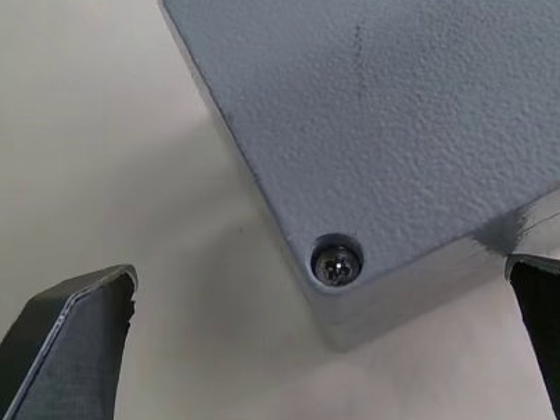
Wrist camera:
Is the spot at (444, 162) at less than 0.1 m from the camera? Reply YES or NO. YES
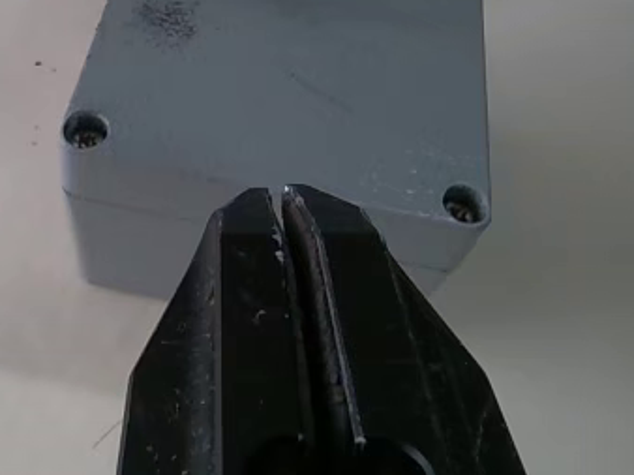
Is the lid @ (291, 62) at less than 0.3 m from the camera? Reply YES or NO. YES
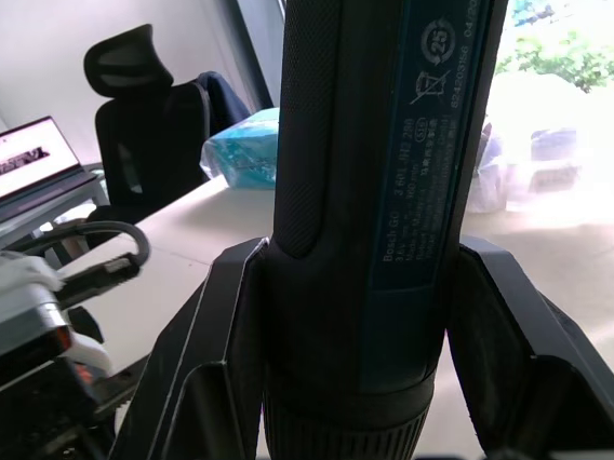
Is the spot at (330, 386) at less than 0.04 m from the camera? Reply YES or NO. NO
